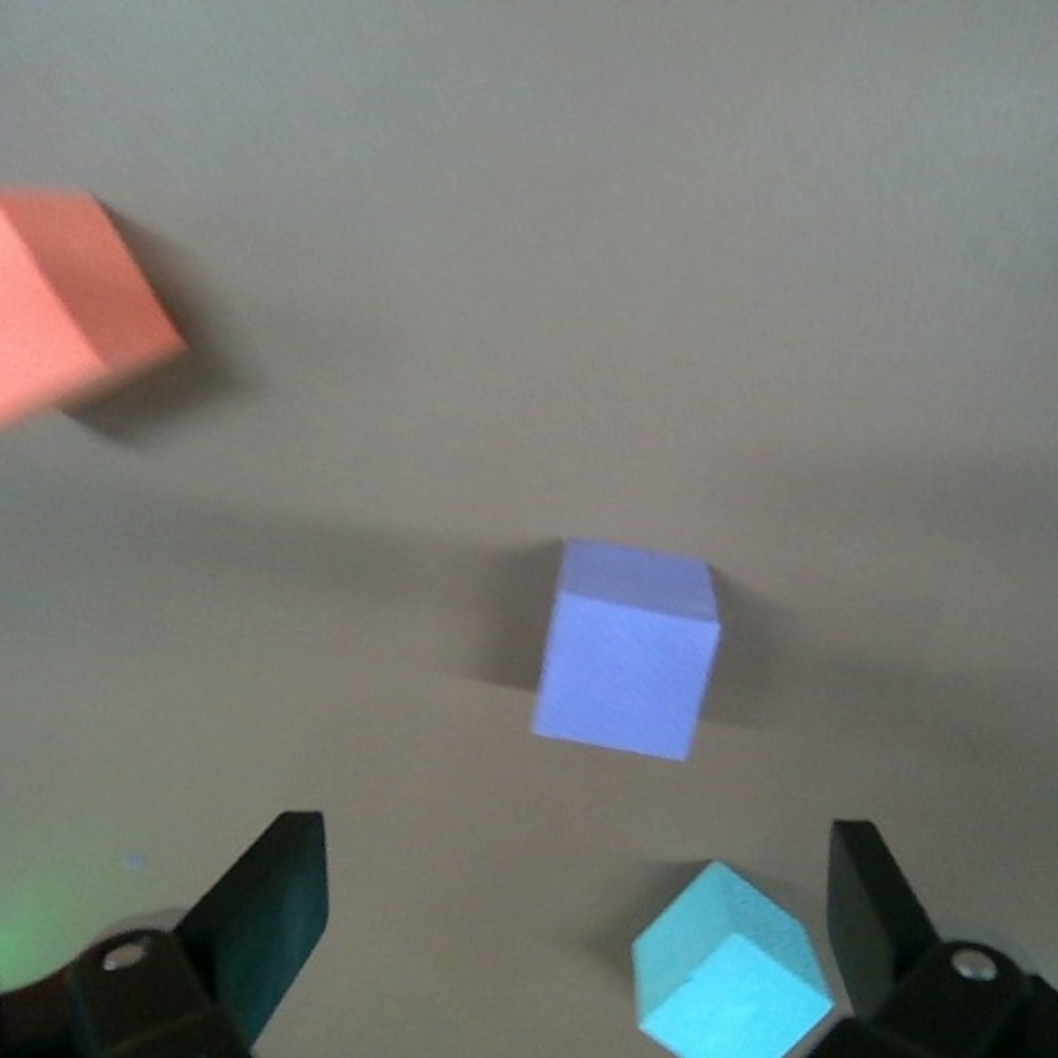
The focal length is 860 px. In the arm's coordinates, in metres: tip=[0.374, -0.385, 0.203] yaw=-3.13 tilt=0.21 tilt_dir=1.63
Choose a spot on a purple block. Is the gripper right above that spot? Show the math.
Purple block: pixel (627, 646)
Where the gripper would land: (599, 584)
Error right in the picture ~ 0.010 m
Error up in the picture ~ -0.020 m
Picture right, in the arm's axes = (cos(yaw), sin(yaw)) = (cos(-3.13), sin(-3.13)) = (-1.000, -0.012)
Picture up, in the arm's axes = (-sin(yaw), cos(yaw)) = (0.012, -1.000)
Move = error right * picture right + error up * picture up = 0.010 * (-1.000, -0.012) + (-0.020) * (0.012, -1.000) = (-0.010, 0.020) m
Target = tip + move = (0.374, -0.385) + (-0.010, 0.020) = (0.364, -0.365) m
Length of the move = sqrt((-0.010)**2 + 0.020**2) = 0.022 m
Lined up (within 0.02 m)? 0.022 >= 0.02, so no
